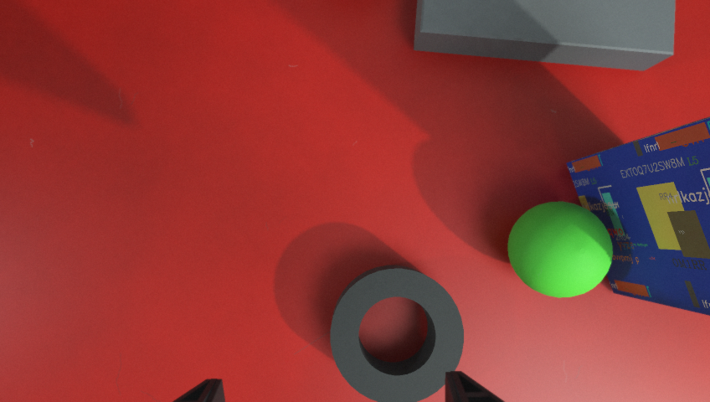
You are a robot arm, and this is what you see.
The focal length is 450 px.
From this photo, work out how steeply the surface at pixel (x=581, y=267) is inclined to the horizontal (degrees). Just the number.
20
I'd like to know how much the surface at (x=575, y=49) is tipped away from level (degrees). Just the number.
89
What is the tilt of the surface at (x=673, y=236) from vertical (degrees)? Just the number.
0
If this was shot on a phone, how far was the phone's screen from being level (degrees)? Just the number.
4
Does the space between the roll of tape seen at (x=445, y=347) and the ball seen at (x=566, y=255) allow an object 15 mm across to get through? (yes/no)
Yes.
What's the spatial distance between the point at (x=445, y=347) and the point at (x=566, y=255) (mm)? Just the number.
60
